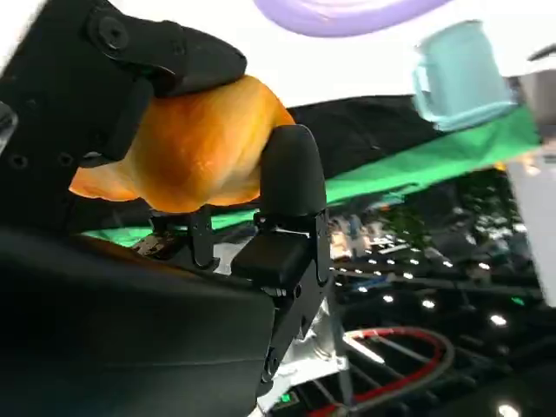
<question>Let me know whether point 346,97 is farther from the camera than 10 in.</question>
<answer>Yes.</answer>
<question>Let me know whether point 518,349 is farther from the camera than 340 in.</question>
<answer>No.</answer>
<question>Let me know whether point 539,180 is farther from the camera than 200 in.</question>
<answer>No.</answer>
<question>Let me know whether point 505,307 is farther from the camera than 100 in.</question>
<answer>Yes.</answer>
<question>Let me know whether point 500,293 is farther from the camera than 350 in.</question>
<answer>No.</answer>
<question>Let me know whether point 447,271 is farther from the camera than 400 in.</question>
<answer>No.</answer>
